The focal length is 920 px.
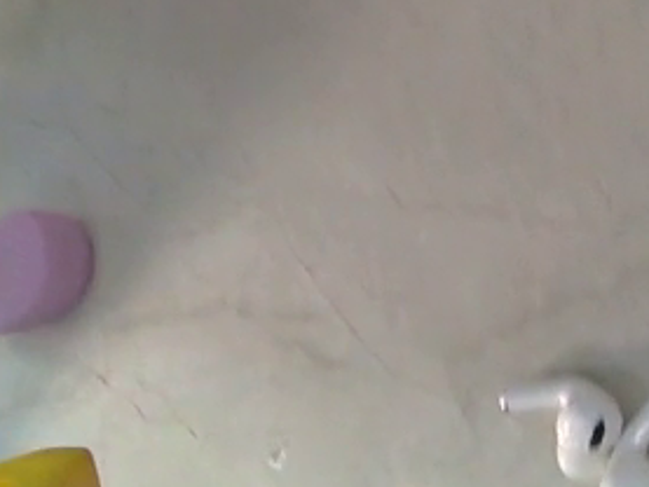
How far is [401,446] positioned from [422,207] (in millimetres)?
69

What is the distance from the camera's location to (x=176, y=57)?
1.102ft

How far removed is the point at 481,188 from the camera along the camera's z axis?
0.26 metres

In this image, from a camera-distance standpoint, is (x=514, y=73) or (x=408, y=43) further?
(x=408, y=43)

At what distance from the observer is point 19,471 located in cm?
8.8

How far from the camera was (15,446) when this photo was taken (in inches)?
15.43

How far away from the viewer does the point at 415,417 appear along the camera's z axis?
26.8 cm

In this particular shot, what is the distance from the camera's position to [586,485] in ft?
0.77

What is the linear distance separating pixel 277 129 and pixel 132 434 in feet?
0.41

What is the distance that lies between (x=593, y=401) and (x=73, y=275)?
0.21 meters

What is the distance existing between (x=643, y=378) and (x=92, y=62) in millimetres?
246

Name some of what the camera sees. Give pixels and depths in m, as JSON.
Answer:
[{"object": "whitish earbuds", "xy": [610, 436], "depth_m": 0.225}]

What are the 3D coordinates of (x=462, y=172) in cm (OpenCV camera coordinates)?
(3.9, -2.0, 25.9)

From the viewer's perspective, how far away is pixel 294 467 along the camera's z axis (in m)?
0.30

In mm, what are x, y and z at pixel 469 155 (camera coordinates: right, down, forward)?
(41, -25, 257)

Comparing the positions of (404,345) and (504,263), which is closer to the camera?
(504,263)

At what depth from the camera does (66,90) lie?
1.238ft
